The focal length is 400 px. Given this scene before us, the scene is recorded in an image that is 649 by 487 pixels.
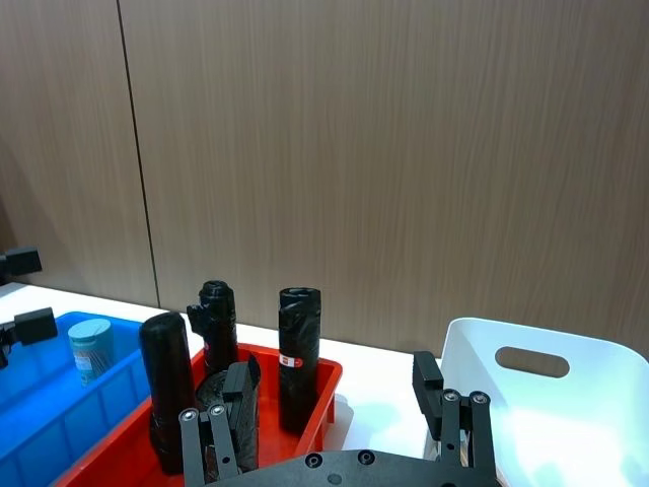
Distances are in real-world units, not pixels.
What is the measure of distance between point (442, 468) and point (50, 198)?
2.790 feet

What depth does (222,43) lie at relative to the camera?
1.854 ft

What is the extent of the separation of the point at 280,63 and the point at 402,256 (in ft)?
1.051

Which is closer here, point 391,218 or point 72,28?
point 391,218

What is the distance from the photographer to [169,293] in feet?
2.403

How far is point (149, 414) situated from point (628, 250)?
58.3 centimetres

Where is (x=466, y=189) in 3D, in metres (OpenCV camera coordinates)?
(0.191, -0.072, 0.526)

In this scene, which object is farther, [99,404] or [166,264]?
[166,264]

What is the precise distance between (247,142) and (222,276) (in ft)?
0.764

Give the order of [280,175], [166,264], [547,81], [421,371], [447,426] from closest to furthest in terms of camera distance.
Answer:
[447,426] < [421,371] < [547,81] < [280,175] < [166,264]

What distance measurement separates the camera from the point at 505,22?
45.7 cm

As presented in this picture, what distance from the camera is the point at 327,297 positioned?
63.8 cm

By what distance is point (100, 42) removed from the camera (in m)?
0.615

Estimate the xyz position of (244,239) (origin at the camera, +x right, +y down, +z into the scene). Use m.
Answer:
(-0.126, -0.007, 0.651)

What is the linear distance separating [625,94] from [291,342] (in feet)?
1.519

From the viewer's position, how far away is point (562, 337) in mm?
454

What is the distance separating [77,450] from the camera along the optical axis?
0.416 meters

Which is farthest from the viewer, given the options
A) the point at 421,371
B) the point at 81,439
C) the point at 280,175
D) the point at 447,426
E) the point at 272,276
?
the point at 272,276

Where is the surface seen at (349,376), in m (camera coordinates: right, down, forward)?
(0.038, 0.188, 0.565)

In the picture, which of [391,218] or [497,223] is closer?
[497,223]

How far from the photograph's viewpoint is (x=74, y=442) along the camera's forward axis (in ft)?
1.344

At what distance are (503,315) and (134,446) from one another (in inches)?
18.96

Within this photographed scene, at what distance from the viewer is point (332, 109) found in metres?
0.547
